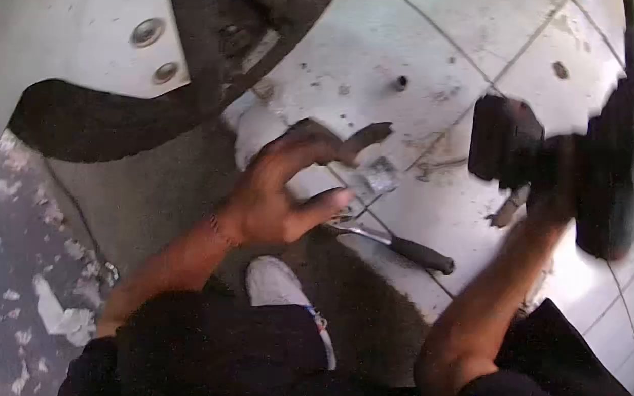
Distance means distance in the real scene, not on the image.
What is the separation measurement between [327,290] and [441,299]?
0.696ft

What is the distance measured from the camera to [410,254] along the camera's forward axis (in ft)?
1.688

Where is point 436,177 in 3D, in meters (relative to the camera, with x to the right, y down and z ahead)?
(0.196, -0.031, 0.486)

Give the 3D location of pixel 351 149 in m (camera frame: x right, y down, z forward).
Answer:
(0.055, -0.077, 0.498)

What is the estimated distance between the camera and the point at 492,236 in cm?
48.2

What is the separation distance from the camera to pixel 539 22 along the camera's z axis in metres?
0.395

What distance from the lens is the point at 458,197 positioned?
1.595ft

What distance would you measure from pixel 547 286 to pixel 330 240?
408mm

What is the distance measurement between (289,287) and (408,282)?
209mm

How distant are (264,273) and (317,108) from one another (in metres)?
0.298

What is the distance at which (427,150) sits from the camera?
481 mm

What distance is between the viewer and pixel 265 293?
53.0 cm

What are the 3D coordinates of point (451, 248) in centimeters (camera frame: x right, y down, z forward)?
(22.7, 8.9, 49.3)

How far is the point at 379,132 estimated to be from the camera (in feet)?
1.593

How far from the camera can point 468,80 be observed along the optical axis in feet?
1.470

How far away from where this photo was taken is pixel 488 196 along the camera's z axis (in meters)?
0.479
